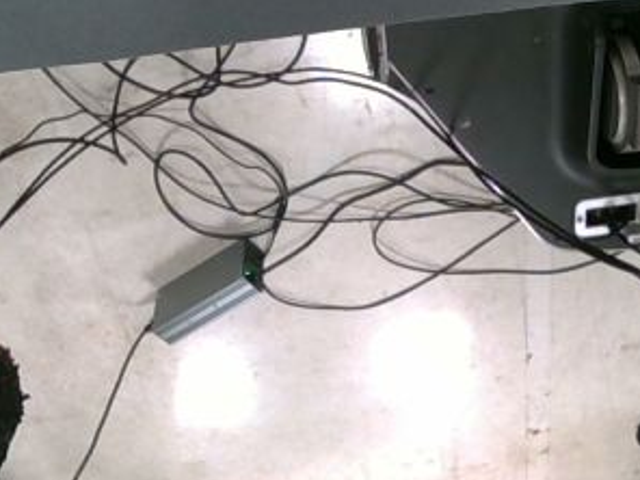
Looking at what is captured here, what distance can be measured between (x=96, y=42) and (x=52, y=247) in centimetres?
128.7

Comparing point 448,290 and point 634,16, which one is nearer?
point 634,16

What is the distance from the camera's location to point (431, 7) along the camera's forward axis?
19.6cm

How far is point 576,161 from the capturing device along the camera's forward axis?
935 millimetres

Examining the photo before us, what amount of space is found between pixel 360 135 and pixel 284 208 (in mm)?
186

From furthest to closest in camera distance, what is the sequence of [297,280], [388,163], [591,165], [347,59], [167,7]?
[297,280], [388,163], [347,59], [591,165], [167,7]

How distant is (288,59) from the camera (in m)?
1.187

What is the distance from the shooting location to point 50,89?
3.965ft

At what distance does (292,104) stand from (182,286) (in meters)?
0.389

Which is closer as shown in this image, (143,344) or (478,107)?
(478,107)

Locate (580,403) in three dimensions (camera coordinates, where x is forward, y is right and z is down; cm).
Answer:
(177.0, 54.7, 34.1)

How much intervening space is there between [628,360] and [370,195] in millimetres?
692

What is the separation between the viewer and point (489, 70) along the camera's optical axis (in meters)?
0.874

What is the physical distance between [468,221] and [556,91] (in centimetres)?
54.4

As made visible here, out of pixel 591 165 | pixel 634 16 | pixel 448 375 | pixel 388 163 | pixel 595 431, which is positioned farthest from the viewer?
pixel 595 431

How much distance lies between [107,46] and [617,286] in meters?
1.467

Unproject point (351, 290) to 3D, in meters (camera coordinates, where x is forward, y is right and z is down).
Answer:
(1.514, 0.057, 0.089)

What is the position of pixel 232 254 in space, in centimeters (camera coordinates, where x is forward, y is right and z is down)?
(140.8, -14.5, 2.2)

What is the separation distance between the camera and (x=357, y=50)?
1.189 metres

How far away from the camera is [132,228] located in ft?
4.588

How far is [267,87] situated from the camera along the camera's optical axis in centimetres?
122.4

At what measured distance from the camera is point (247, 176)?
1334mm

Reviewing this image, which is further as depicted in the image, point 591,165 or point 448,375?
point 448,375
